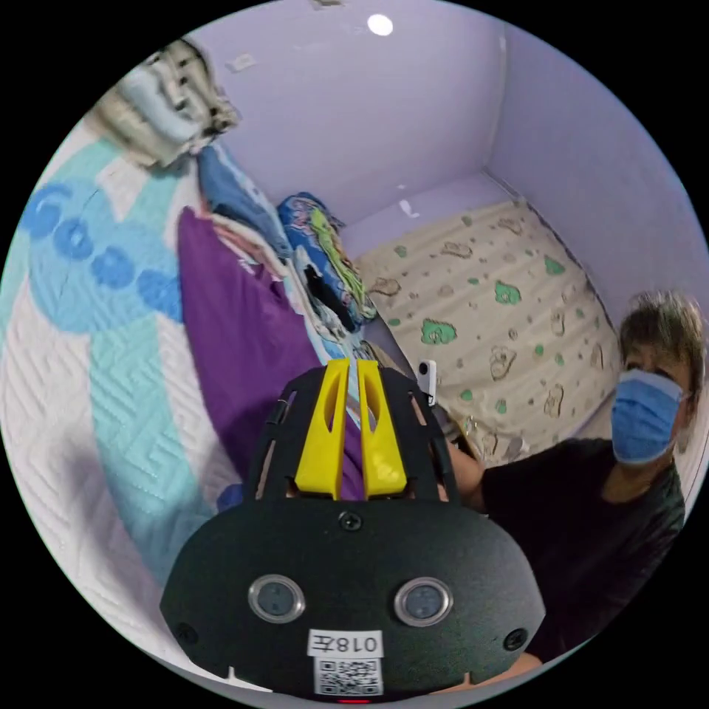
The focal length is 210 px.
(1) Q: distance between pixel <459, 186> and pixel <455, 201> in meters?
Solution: approximately 0.30 meters
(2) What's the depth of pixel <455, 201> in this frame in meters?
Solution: approximately 1.60 meters
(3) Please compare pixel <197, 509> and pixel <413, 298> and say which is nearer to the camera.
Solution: pixel <197, 509>
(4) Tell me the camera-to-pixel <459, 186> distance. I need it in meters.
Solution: approximately 1.60 meters
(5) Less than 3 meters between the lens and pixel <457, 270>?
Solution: yep
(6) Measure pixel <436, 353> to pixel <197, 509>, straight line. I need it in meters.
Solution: approximately 1.58 meters
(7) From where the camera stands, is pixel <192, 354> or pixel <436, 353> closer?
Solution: pixel <192, 354>
